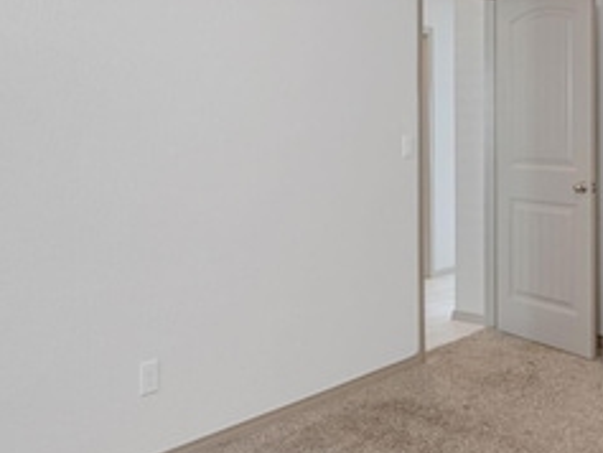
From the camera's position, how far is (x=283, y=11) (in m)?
3.27

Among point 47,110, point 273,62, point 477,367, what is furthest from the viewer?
point 477,367

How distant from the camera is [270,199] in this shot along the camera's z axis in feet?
10.9

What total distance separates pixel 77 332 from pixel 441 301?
129 inches

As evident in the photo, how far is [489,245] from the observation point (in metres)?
4.63

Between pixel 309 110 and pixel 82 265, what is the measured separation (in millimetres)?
1216

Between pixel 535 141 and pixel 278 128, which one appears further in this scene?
pixel 535 141

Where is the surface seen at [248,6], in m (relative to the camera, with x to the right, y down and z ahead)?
(-0.21, -0.95, 3.14)

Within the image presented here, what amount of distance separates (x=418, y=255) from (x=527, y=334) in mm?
937

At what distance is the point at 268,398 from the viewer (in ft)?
11.2

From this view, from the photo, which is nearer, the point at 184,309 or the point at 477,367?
the point at 184,309

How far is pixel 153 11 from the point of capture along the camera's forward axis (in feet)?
9.37

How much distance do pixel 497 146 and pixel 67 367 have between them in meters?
2.77

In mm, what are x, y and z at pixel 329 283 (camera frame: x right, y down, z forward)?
(161, 263, 3619)

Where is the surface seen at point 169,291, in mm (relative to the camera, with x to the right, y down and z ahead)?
(-480, 232, 3030)

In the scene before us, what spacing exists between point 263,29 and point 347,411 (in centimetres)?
178

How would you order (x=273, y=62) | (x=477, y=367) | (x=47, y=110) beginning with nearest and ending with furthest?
1. (x=47, y=110)
2. (x=273, y=62)
3. (x=477, y=367)

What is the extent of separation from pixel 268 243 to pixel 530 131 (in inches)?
71.6

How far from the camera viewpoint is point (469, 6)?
4.65m

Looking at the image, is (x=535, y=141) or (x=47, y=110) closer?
(x=47, y=110)

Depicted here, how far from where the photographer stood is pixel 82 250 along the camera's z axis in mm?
2782

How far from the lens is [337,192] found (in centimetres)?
360

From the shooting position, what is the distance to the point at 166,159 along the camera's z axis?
9.72 feet
